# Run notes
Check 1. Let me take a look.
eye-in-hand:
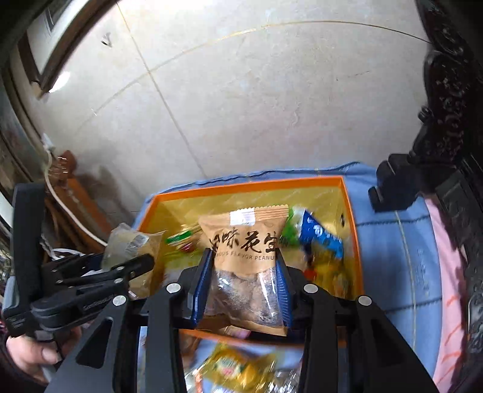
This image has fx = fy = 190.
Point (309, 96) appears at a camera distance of 26 centimetres.
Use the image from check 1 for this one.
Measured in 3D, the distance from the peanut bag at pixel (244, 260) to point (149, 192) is 54 centimetres.
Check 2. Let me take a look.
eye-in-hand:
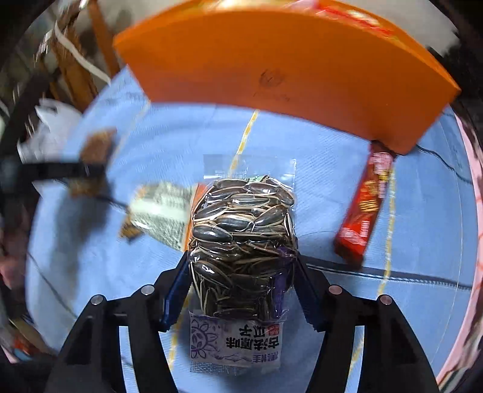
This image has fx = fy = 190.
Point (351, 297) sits 7 centimetres from the camera.
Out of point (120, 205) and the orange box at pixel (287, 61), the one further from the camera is point (120, 205).
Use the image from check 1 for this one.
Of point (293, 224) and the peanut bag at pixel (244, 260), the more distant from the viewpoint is point (293, 224).
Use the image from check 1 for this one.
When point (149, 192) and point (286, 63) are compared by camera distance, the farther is point (149, 192).
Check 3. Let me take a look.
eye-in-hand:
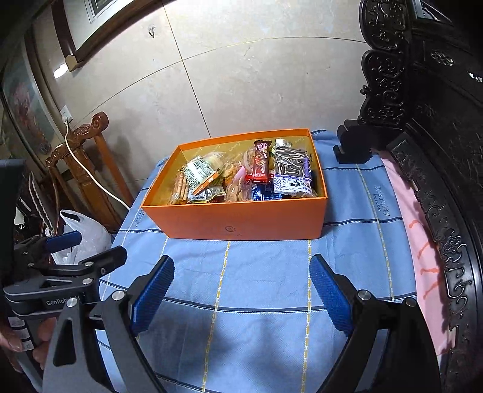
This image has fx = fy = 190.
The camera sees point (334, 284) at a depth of 8 centimetres.
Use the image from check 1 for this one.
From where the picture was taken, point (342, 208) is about 24 centimetres away.
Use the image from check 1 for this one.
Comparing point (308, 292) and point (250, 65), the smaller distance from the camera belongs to point (308, 292).
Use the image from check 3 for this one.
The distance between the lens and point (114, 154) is 66 centimetres.
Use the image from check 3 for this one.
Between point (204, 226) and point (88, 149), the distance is 81 centimetres.
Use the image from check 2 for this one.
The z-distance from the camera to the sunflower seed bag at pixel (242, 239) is 9 centimetres.
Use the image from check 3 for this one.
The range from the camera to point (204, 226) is 34 centimetres.
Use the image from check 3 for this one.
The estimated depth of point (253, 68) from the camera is 38 centimetres.
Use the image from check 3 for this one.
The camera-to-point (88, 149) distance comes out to 65 centimetres.
